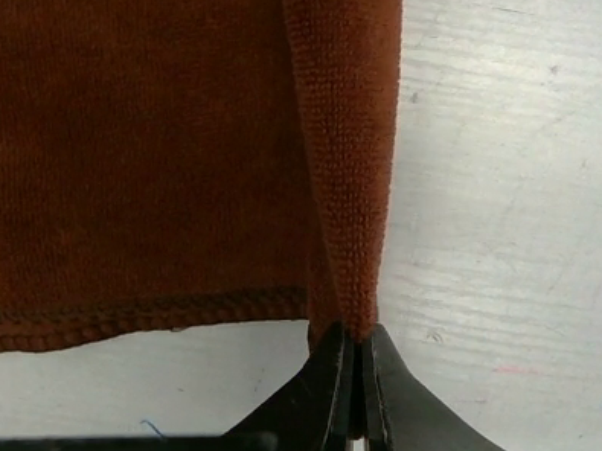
(1) Give me the depth of the brown towel located at <340, 121>.
Solution: 14.5 cm
(2) How far is the brown towel located at <340, 121> located from the surface at <494, 363>?
Solution: 9.0 cm
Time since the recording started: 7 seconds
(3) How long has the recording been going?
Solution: 7 seconds
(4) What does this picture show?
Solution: A dark gripper is pinching the corner of a folded reddish-brown cloth over a scuffed white surface.
(5) For this image, determine the depth of the surface at <342, 130>.
Solution: 14.4 cm
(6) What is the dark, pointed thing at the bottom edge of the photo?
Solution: The gripper's fingers
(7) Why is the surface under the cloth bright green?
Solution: It isn't green; it's whitish.
